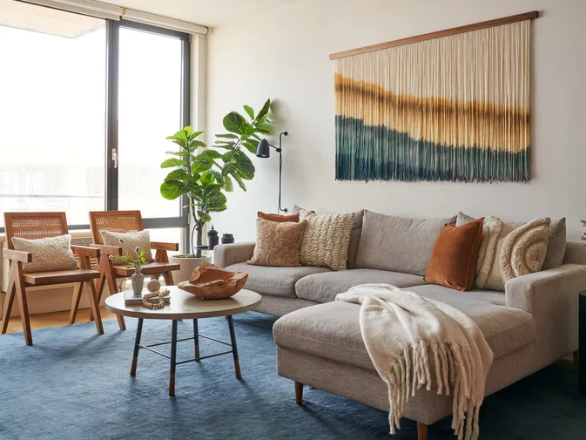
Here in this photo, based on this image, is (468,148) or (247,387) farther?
(468,148)

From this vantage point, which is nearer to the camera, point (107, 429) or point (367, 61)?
point (107, 429)

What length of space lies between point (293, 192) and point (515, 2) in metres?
2.41

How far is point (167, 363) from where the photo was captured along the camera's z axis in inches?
137

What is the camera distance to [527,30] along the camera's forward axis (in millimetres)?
3727

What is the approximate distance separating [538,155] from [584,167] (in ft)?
0.98

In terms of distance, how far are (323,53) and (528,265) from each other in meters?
2.66

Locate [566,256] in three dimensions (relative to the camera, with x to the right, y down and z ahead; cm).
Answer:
(159, 21, 345)

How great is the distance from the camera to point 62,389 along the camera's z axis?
306cm

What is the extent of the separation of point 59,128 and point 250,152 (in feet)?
5.71

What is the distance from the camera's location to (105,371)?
11.0 feet

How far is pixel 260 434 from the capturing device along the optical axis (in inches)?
97.6

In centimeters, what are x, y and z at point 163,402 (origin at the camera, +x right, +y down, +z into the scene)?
(-61, 86, 286)

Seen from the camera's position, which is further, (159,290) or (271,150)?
(271,150)

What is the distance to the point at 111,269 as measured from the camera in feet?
14.4

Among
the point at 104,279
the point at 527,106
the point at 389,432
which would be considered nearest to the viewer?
the point at 389,432

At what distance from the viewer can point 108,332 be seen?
168 inches

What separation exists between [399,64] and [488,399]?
8.38ft

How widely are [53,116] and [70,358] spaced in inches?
105

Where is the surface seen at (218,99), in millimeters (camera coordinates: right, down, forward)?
(-756, -1229, 6146)

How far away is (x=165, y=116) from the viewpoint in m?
6.24

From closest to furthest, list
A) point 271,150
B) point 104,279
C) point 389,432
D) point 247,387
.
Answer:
point 389,432 → point 247,387 → point 104,279 → point 271,150

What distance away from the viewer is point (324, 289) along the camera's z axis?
12.5ft
